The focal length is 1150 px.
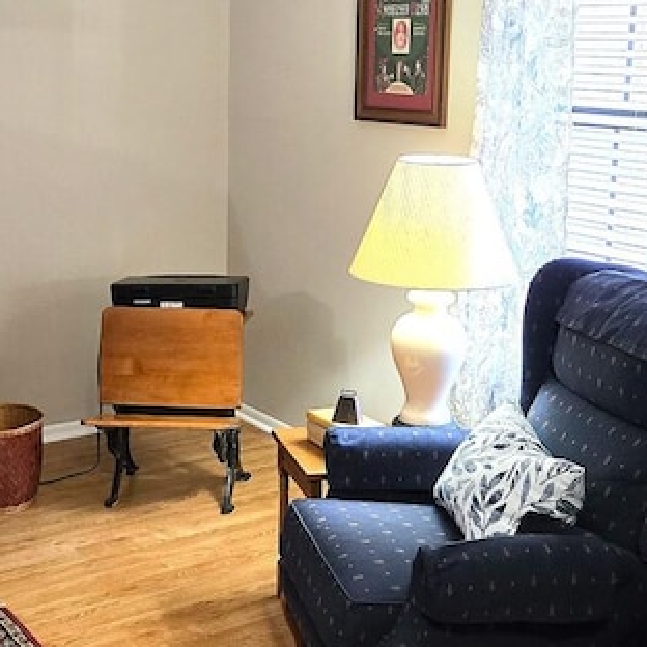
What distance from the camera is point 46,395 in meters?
4.37

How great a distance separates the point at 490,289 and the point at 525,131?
1.54 ft

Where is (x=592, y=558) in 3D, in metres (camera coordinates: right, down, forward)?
(0.50, 0.44, 2.24)

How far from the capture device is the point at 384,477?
282 cm

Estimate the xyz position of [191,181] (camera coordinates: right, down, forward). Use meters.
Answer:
(-0.53, -0.57, 4.57)

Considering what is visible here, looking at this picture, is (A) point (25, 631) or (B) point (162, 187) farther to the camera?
(B) point (162, 187)

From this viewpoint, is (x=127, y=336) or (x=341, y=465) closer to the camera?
(x=341, y=465)

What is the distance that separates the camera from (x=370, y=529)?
101 inches

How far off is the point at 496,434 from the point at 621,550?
0.45 m

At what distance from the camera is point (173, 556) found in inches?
136

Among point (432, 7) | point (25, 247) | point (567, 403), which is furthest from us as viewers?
point (25, 247)

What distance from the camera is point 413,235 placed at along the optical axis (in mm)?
2948

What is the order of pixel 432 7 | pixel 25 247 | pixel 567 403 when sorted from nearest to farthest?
pixel 567 403 < pixel 432 7 < pixel 25 247

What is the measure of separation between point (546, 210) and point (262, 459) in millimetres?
1641

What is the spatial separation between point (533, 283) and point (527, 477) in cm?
57

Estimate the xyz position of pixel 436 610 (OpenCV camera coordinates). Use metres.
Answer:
(0.21, 0.53, 2.17)

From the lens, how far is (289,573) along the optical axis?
268cm

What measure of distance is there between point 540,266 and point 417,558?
1.20 m

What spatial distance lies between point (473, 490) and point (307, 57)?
2.10 m

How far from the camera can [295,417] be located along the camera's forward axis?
4.43 m

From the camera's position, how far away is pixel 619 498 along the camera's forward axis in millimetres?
2426

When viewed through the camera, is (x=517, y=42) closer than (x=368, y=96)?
Yes

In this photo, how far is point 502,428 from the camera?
2.69 m
